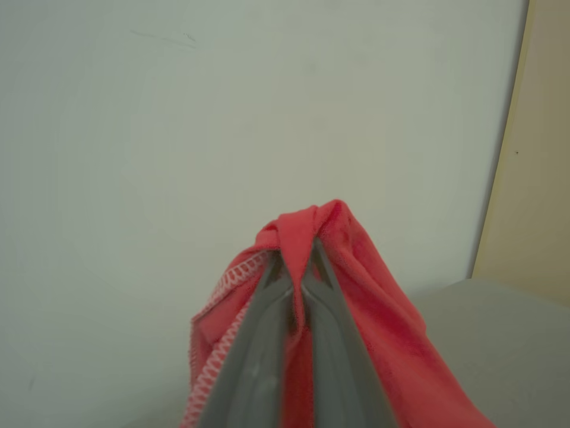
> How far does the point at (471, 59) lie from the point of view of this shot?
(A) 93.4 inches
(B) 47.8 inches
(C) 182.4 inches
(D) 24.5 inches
D
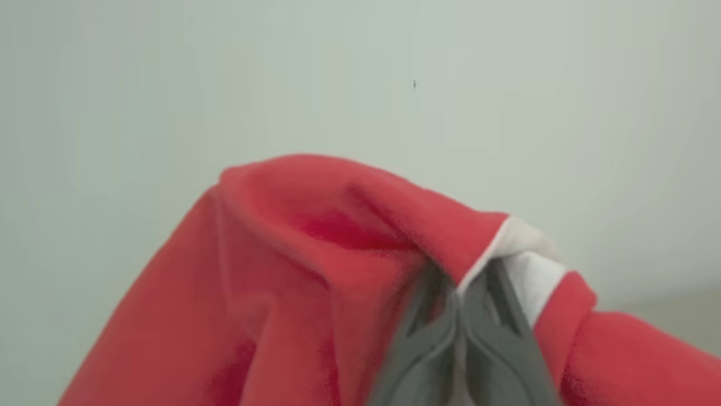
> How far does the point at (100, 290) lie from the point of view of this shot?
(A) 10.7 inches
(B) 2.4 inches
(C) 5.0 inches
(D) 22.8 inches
D
